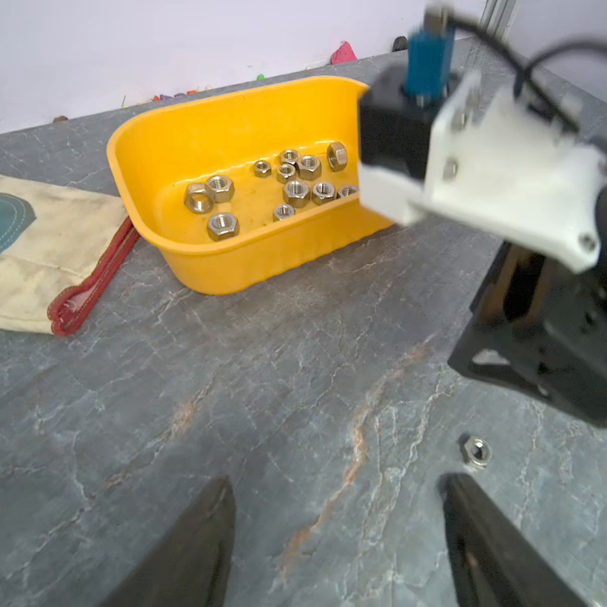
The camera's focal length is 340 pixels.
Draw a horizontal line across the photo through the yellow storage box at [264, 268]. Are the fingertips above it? no
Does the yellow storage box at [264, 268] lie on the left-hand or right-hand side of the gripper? left
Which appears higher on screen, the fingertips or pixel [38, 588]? the fingertips
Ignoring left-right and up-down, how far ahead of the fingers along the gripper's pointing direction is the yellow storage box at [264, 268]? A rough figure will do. 7 inches
